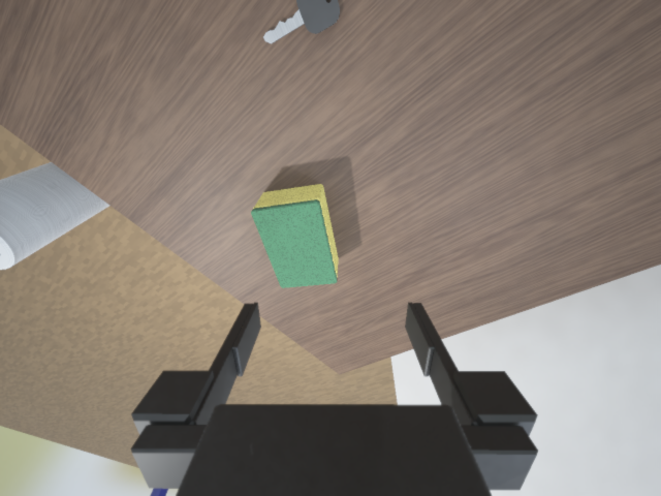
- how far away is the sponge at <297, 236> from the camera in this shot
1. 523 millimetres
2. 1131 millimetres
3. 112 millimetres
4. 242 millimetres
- 4.
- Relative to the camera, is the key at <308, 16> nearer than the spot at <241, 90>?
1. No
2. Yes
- 2.
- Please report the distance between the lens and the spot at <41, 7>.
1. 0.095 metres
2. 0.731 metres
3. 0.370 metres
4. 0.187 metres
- 4.
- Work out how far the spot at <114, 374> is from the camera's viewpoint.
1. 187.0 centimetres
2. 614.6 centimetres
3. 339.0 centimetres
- 1.
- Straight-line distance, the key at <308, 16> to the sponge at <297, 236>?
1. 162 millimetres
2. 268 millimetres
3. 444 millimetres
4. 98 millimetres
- 1.
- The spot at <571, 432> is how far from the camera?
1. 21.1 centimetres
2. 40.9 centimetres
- 2.
